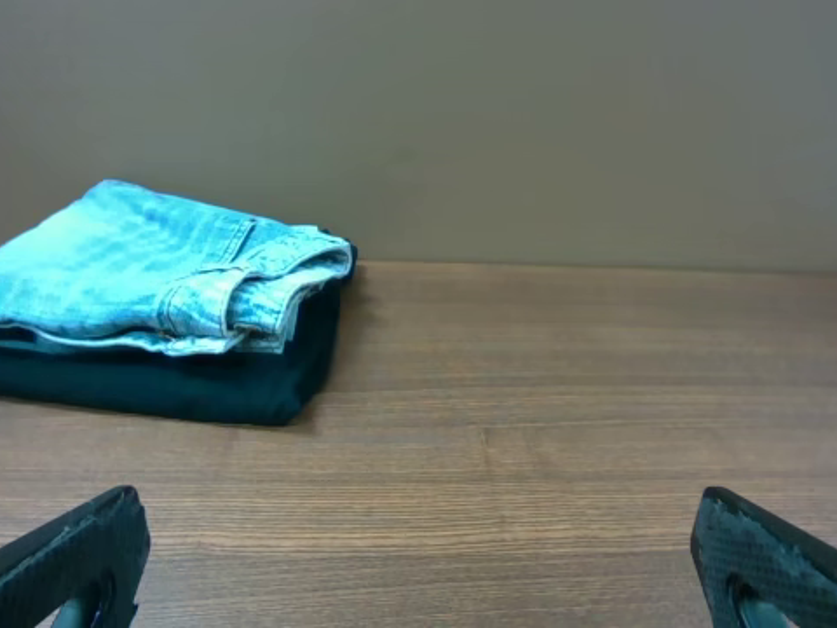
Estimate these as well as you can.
nearer jaws the black garment @ (251, 389) vs the blue garment @ (81, 293)	black garment
